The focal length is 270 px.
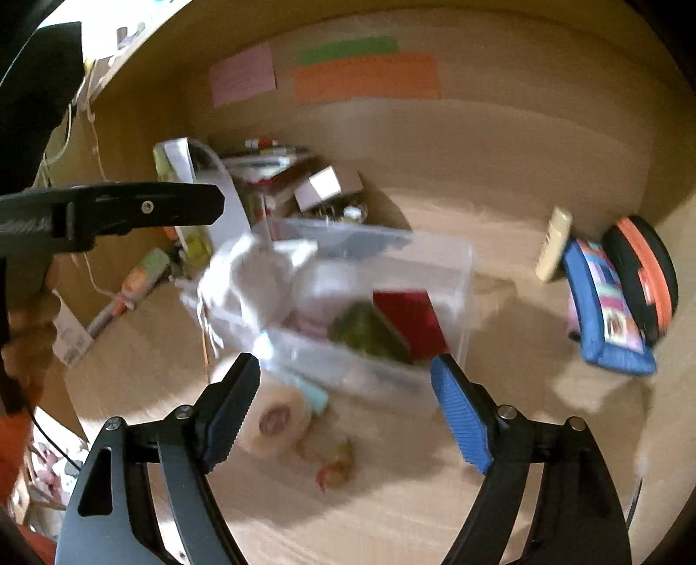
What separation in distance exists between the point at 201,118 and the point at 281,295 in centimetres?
45.5

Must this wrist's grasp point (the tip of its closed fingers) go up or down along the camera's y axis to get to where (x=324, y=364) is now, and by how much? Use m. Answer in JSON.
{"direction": "down", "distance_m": 0.021}

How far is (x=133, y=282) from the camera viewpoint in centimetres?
36.1

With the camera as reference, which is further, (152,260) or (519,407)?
(152,260)

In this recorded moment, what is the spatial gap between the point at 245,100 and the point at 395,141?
0.27 meters

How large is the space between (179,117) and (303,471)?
607 millimetres

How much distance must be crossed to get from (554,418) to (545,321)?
0.404 feet

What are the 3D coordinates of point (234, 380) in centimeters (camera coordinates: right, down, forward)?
(-4.1, 3.4, 9.0)

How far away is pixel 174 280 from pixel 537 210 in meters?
0.56

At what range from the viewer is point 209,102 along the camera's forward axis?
0.37 metres

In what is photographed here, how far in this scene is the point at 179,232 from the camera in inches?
14.87

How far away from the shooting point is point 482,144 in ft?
0.89

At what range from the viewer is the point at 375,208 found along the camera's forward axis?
402mm

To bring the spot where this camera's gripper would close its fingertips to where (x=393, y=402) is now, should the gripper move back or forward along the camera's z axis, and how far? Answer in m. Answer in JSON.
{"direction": "forward", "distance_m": 0.076}

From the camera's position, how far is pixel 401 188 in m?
0.36

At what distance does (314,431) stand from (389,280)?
0.652ft

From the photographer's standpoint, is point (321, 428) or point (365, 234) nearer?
point (321, 428)

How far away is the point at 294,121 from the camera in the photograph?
1.165 ft

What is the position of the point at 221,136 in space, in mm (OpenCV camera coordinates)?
(-235, -292, 415)

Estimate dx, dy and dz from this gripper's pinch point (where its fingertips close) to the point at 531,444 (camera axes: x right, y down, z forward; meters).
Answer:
(0.053, 0.009, -0.075)

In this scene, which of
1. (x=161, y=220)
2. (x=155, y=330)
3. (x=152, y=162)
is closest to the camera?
(x=161, y=220)

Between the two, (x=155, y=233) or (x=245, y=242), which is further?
(x=155, y=233)

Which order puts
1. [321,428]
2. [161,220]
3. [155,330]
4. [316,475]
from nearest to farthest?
[161,220]
[316,475]
[321,428]
[155,330]

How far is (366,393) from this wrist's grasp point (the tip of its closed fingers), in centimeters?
9.9

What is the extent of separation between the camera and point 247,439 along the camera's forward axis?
0.15m

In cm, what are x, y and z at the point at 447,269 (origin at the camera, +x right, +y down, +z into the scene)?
(11.3, -2.1, 28.0)

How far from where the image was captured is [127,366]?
26.6cm
